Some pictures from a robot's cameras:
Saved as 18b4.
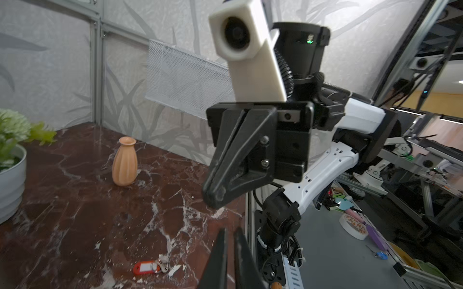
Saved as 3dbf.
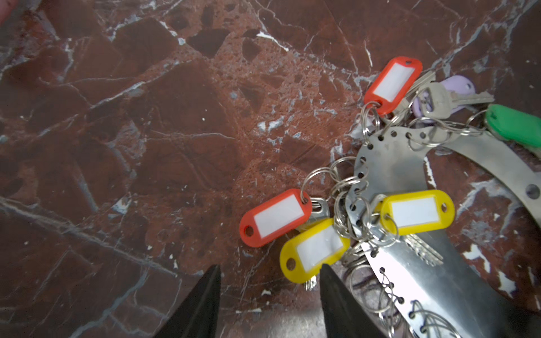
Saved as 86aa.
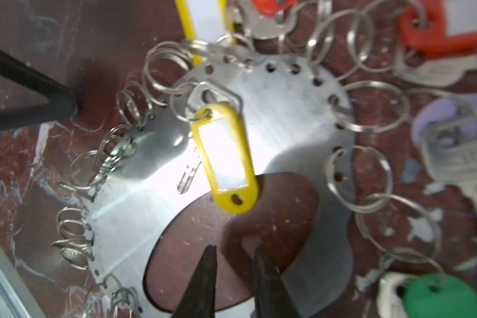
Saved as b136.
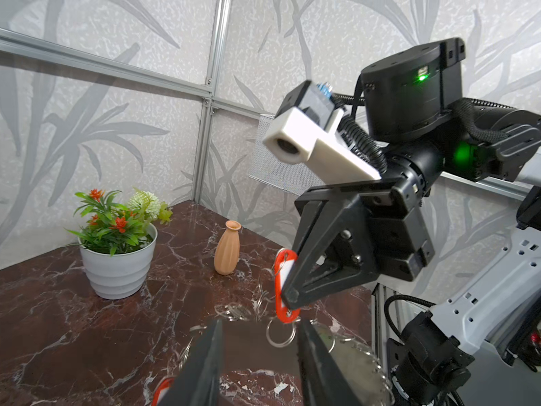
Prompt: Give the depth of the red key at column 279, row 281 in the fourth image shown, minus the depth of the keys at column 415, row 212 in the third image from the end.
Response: 46 millimetres

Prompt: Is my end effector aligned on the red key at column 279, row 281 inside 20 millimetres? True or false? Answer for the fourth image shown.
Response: false

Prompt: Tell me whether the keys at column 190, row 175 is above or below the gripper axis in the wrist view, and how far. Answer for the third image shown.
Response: 24 millimetres up

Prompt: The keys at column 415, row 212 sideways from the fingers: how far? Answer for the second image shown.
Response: 91 millimetres to the right

